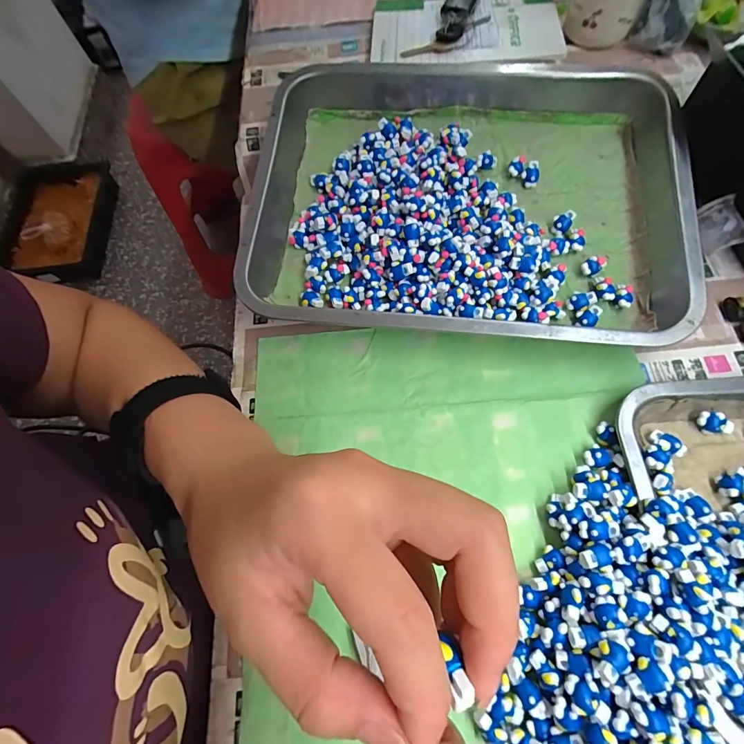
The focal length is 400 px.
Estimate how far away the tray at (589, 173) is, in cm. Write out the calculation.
Opposite edges: (246, 205), (700, 238)
Actual span ≈ 40.2 cm
Span in pixels = √((700 − 246)² + (238 − 205)²) = 455 px
Depth = focal length × actual span / span in pixels = 400 × 40.2 / 455 = 35.3 cm
